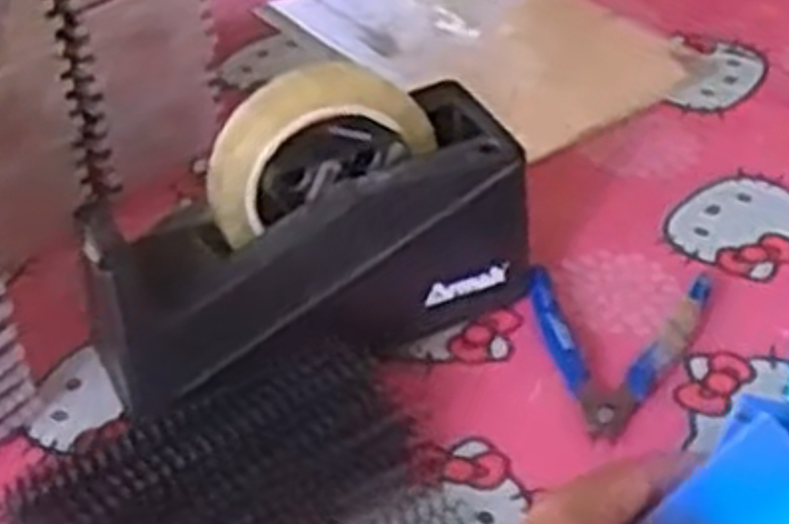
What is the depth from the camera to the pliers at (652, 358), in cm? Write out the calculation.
Edges: (527, 296), (711, 295)
Real size across the line of sight ~ 8.6 cm
Size in pixels = sqrt((711 - 527)**2 + (296 - 295)**2) = 184 px
Focal length ~ 1380 px
Distance from the camera = focal length * real size / size in pixels = 1380 * 8.6 / 184 = 64.5 cm
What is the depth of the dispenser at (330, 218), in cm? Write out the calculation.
Edges: (86, 281), (526, 160)
Real size across the line of sight ~ 20.6 cm
Size in pixels = sqrt((526 - 86)**2 + (281 - 160)**2) = 456 px
Distance from the camera = focal length * real size / size in pixels = 1380 * 20.6 / 456 = 62.3 cm
